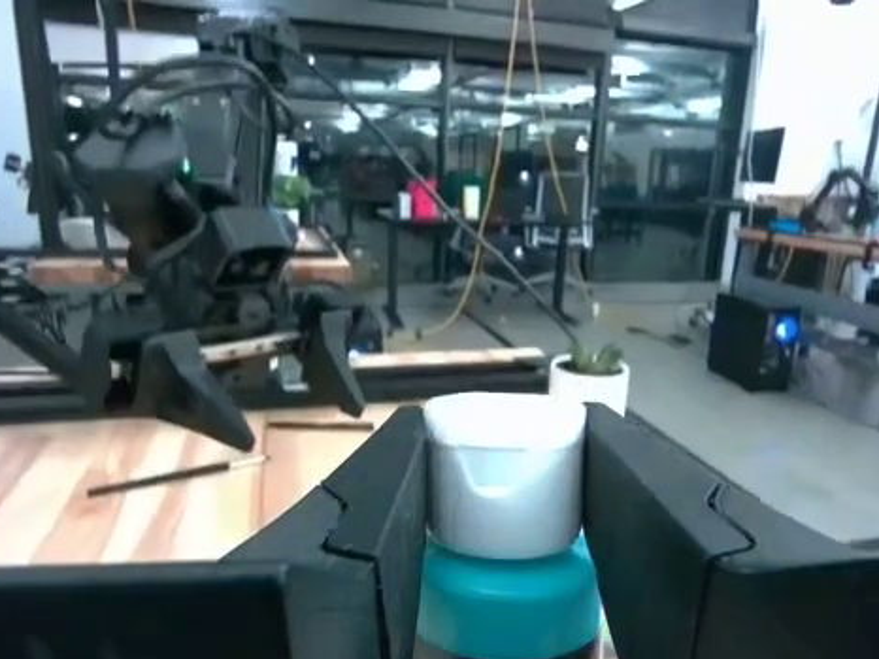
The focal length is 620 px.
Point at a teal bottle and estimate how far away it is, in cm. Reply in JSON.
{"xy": [510, 610], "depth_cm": 8.4}
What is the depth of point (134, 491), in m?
0.47
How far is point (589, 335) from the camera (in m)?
4.37
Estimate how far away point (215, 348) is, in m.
0.39
